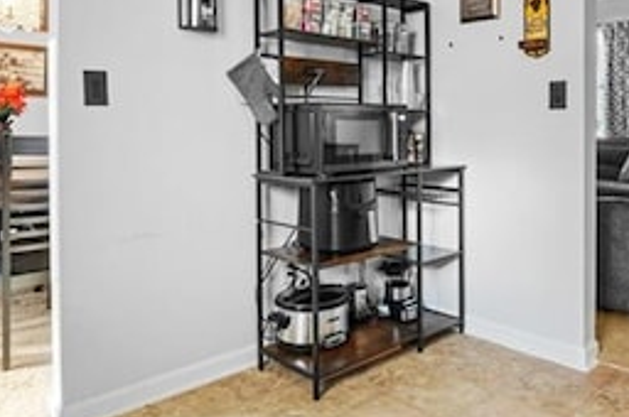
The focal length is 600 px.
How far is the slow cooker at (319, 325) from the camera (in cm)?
239.6
